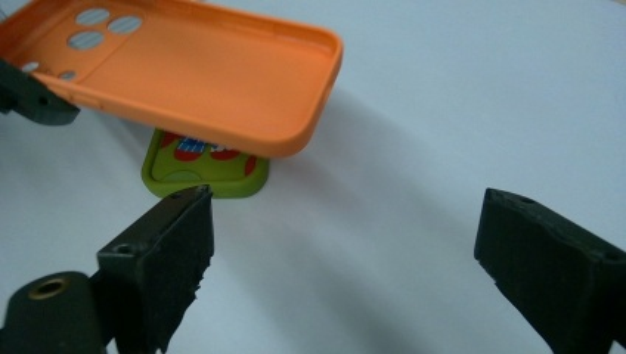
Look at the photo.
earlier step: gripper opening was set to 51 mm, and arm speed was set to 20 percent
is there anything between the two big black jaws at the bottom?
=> no, the jaws are open with nothing between them.
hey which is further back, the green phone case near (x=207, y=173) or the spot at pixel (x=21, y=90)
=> green phone case near (x=207, y=173)
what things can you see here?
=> orange phone case, green patterned case, black gripper parts
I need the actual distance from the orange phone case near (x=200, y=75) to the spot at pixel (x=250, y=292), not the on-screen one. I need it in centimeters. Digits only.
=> 10.9
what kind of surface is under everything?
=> a plain white or pale tabletop
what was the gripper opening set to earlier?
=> 51 mm
